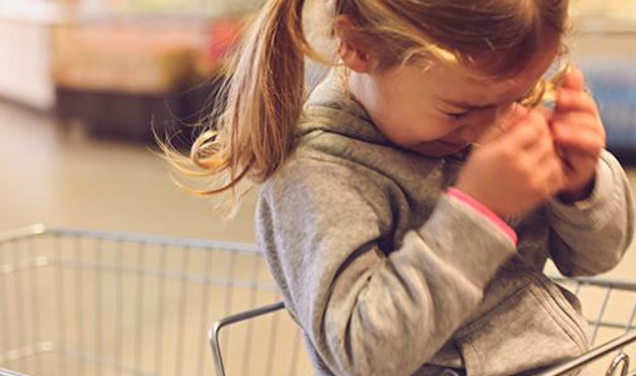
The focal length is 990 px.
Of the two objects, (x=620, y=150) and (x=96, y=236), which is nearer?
(x=96, y=236)

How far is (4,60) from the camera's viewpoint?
8.81 metres

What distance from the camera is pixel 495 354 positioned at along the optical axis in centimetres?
110

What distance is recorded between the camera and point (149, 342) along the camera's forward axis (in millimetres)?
2928

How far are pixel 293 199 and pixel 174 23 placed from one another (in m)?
5.99

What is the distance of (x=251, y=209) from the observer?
4.54 metres

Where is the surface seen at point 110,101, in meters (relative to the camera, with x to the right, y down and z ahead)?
(-1.42, -0.59, 6.74)

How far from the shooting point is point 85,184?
5246mm

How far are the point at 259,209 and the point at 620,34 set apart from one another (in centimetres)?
490

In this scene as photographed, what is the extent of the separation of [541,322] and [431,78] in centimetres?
32

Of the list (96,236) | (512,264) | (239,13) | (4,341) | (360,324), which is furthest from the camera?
(239,13)

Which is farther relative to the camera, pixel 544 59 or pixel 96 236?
pixel 96 236

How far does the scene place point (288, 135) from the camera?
3.72ft

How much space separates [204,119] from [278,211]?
12.1 inches

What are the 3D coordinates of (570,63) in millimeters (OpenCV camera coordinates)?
(309, -153, 1204)

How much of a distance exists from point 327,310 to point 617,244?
0.39m

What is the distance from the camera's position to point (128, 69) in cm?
665

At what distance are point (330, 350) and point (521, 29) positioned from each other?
15.3 inches

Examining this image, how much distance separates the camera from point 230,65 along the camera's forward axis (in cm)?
127

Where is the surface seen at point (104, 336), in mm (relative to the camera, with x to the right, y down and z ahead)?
(-645, 449, 2995)

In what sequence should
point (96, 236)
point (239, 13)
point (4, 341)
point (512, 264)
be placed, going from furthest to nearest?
point (239, 13), point (4, 341), point (96, 236), point (512, 264)

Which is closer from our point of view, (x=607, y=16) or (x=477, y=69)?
(x=477, y=69)

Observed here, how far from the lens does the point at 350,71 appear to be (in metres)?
1.21
